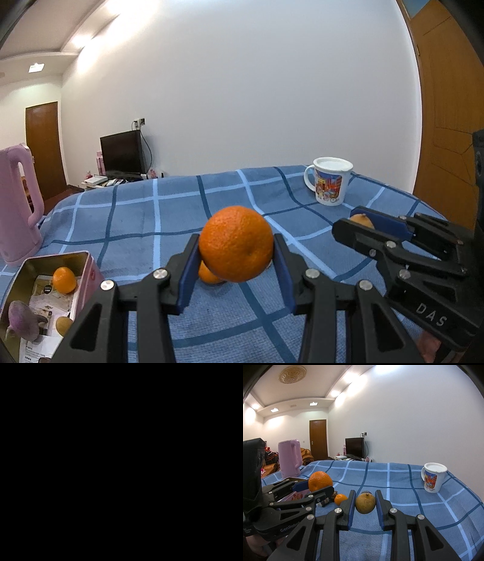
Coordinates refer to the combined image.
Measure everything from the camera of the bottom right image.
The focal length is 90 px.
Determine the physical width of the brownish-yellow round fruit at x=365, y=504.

about 2.7 centimetres

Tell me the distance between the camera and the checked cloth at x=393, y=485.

about 36.3 centimetres

